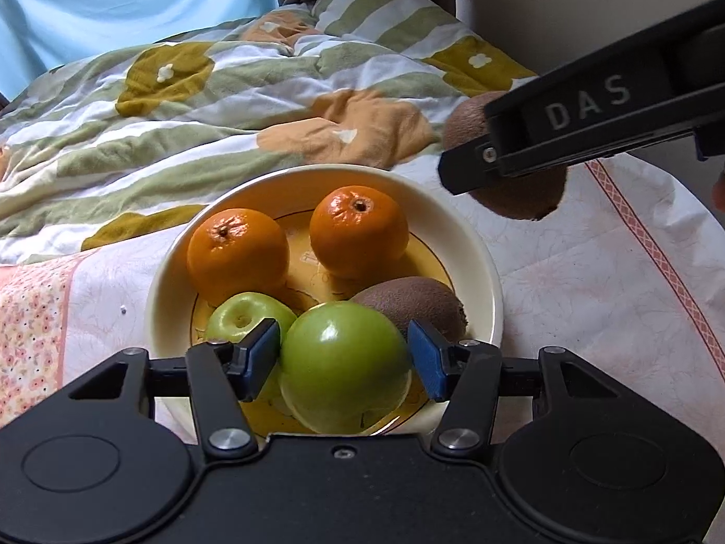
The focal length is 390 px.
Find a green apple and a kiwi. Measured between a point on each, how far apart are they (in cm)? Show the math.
Green apple: at (346, 363), depth ≈ 12.0 cm
Kiwi: at (403, 299), depth ≈ 19.0 cm
Difference across the image ≈ 3.0 cm
Depth difference = 19.0 − 12.0 = 7.0 cm
Straight-line distance = √(difference across the image² + depth difference²) = √(3.0² + 7.0²) = 7.6 cm
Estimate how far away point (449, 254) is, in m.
0.238
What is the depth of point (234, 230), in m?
0.212
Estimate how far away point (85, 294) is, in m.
0.254
